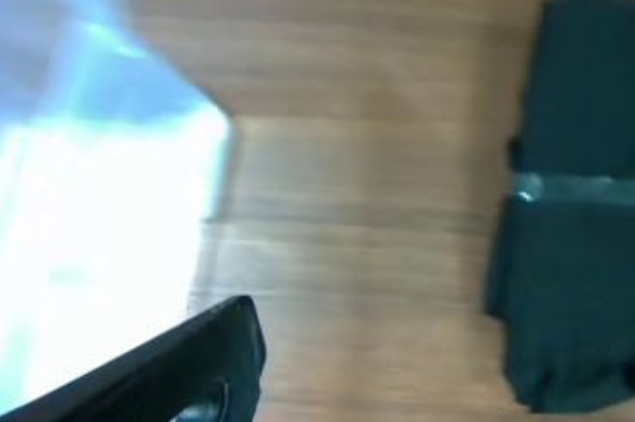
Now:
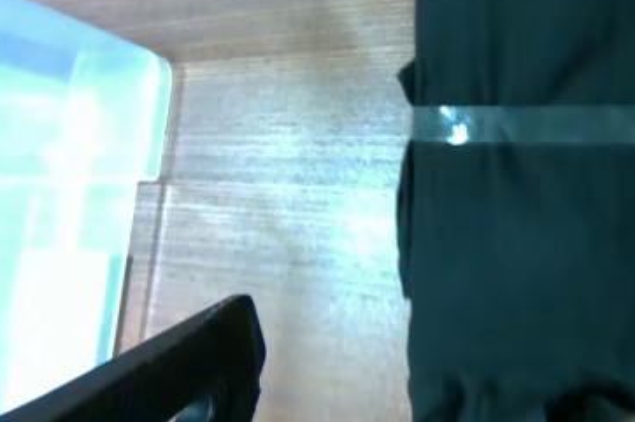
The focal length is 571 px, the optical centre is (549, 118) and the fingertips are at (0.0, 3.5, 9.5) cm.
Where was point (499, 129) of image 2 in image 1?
[583, 192]
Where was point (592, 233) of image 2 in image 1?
out of view
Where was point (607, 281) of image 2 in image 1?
out of view
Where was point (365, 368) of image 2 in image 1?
[426, 374]
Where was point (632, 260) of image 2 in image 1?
out of view
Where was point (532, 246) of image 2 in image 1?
[604, 270]
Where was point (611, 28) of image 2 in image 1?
out of view
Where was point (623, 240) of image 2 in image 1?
out of view
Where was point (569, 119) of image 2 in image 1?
[626, 189]
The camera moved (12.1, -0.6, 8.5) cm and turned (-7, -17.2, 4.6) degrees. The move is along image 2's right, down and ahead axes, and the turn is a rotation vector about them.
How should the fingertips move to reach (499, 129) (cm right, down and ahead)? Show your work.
In image 1: (583, 192)
Lens distortion: small
With the camera's turn undone = (583, 192) rotated by (7, 17.2, -4.6) degrees = (766, 114)
Parallax in x = 766 - 499 = 267 px
Pixels from centre = 766 - 549 = 217 px
Depth = (focal length · move right - pixels from centre · move ahead) / parallax = (571 · 12.1 - 217 · 8.5) / 267 = (6909.1 - 1844.5) / 267 = 5064.6 / 267 = 19.0 cm
Right of the camera = (x - centre x) · depth / focal length = (499 - 549) · 19.0 / 571 = -1.7 cm
Down from the camera = (y - centre y) · depth / focal length = (129 - 118) · 19.0 / 571 = 0.4 cm
Offset = (right, down, depth) - fingertips = (-1.7, 0.4, 19.0) - (0.0, 3.5, 9.5) = (-1.7, -3.1, 9.5) cm
Is that point where the fingertips would close? no
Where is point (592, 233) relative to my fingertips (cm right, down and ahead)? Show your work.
In image 1: out of view, so can't triangulate
Depth by eye ≈ 18.0 cm
Right of the camera = (x - centre x) · depth / focal length = (592 - 549) · 18.0 / 571 = 1.4 cm
Down from the camera = (y - centre y) · depth / focal length = (233 - 118) · 18.0 / 571 = 3.6 cm
Offset = (right, down, depth) - fingertips = (1.4, 3.6, 18.0) - (0.0, 3.5, 9.5) = (1.4, 0.1, 8.5) cm
Is that point where the fingertips would close? no
